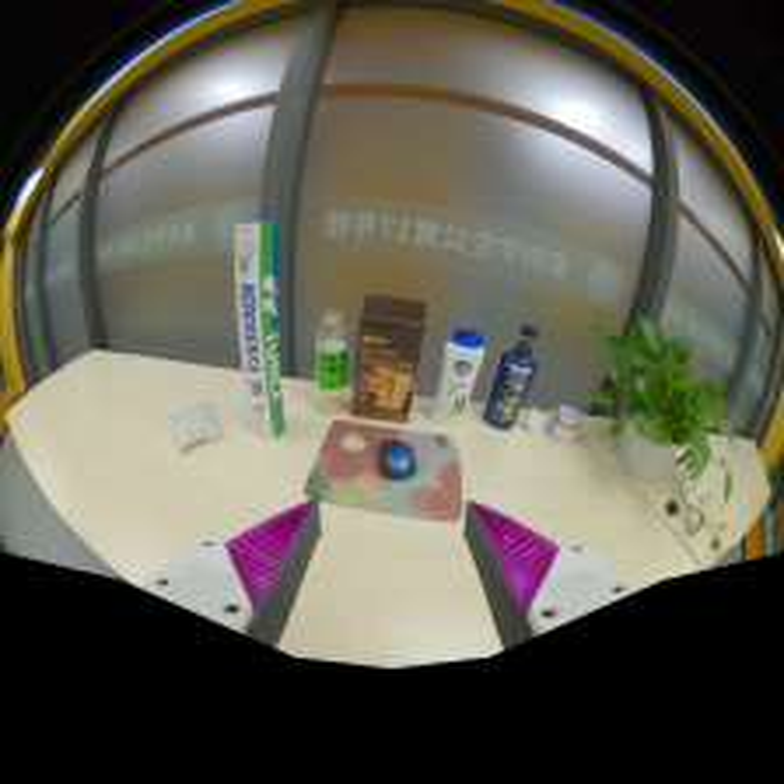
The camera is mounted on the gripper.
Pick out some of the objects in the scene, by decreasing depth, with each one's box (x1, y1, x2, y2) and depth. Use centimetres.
- small white jar: [546, 406, 581, 444], 60.3 cm
- dark blue pump bottle: [483, 322, 539, 430], 57.7 cm
- white bottle: [430, 329, 486, 424], 56.4 cm
- clear plastic bottle: [315, 312, 346, 416], 56.3 cm
- brown box: [354, 294, 427, 424], 53.3 cm
- colorful mouse pad: [304, 420, 462, 522], 51.8 cm
- white tissue packet: [168, 402, 224, 452], 50.5 cm
- blue computer mouse: [378, 438, 416, 480], 49.9 cm
- shuttlecock tube: [234, 220, 284, 441], 35.2 cm

